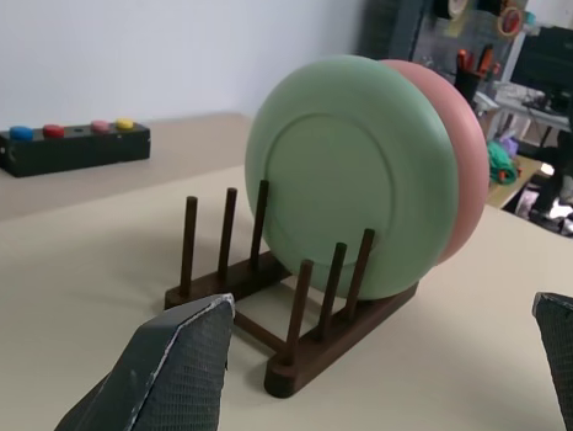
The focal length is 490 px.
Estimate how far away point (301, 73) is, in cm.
35.5
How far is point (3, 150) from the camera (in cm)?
51.4
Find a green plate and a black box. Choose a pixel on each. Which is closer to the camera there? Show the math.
Green plate: pixel (352, 149), depth ≈ 34.2 cm
Black box: pixel (119, 143), depth ≈ 59.5 cm
Depths: 34.2 < 59.5
Closer to the camera: green plate
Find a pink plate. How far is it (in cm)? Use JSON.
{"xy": [458, 117], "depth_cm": 37.5}
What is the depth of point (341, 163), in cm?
35.0
